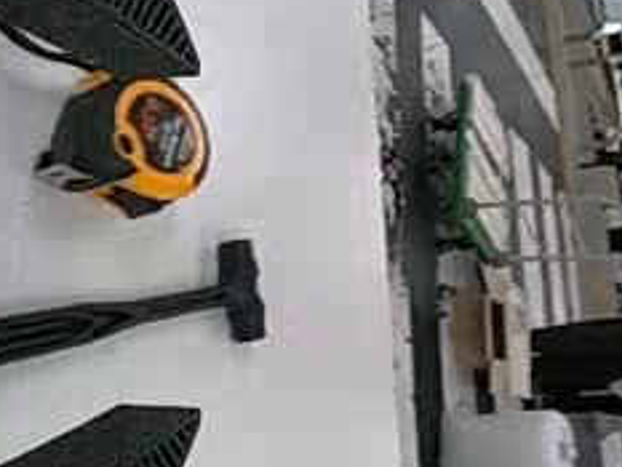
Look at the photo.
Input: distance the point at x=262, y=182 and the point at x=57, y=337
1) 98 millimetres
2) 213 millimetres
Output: 2
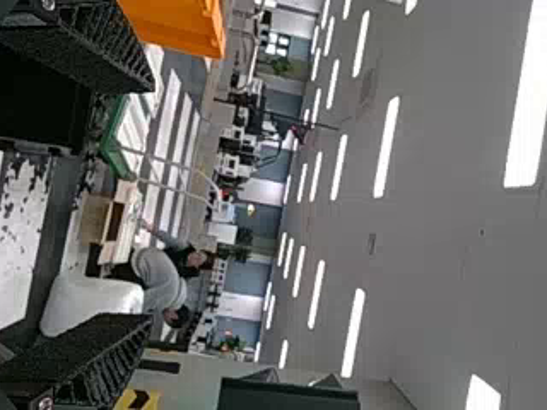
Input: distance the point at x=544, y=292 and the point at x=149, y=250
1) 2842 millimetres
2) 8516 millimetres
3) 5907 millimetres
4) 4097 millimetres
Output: 1
